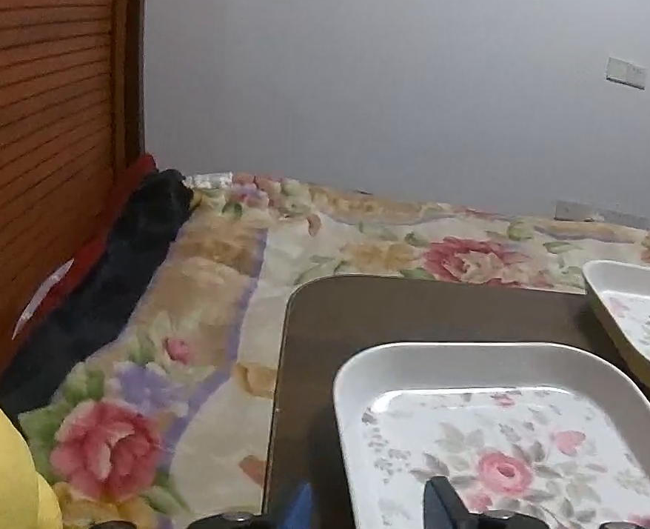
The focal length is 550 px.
From where this photo was taken, how far away is the flowered bedspread seen at 189,324 in inches? Round it. Answer in JSON.
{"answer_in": 29}
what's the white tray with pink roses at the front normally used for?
Serving or carrying food and drinks
Estimate how far from the lens the point at 81,484 is. Measure in inches. Round it. Answer in JSON.
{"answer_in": 17}
How much more depth does the point at 191,124 have than the point at 110,338 in inches? Round it. Answer in JSON.
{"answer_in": 53}
Distance of the point at 622,155 from the lens in inches? Round it. Answer in JSON.
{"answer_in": 76}
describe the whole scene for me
A bed with a floral cover sits against a plain pale wall, with a slatted wooden headboard or panel on the left. A brown board or tabletop in front holds a white flower-patterned tray, and part of a second tray shows at the right edge. Dark and red fabric is bunched along the wooden panel, and something yellow pokes in at the lower left.
